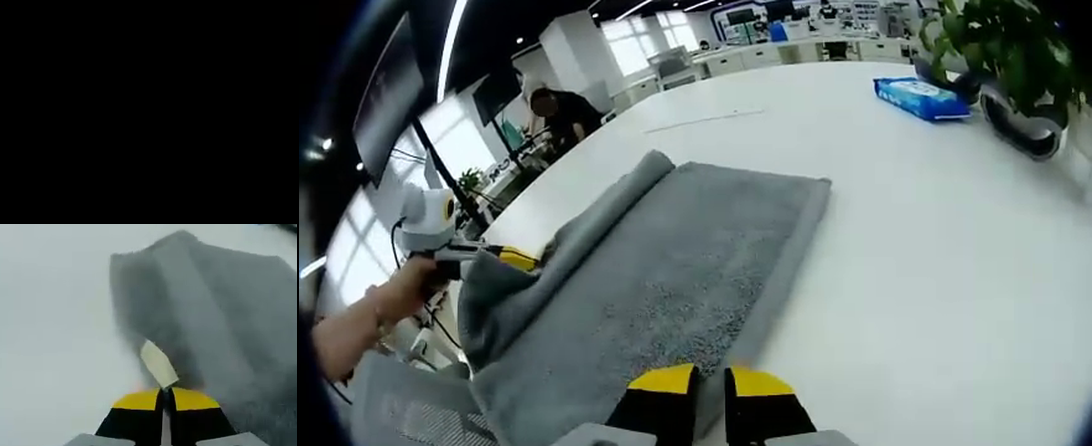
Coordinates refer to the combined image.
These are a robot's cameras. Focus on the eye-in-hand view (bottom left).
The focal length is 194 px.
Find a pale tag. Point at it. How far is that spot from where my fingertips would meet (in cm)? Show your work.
Where the fingertips would meet: pixel (158, 382), depth ≈ 12.4 cm
Pale tag: pixel (158, 364), depth ≈ 13.7 cm
Ahead = object depth - fingertip depth = 13.7 - 12.4 = 1.3 cm
Right of the fingertips ≈ 0.1 cm
Down from the fingertips ≈ -1.0 cm
Distance = √(ahead² + right² + down²) = √(1.3² + 0.1² + (-1.0)²) = 1.6 cm
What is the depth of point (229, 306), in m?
0.194
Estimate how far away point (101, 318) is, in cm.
17.9
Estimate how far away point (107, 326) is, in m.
0.174
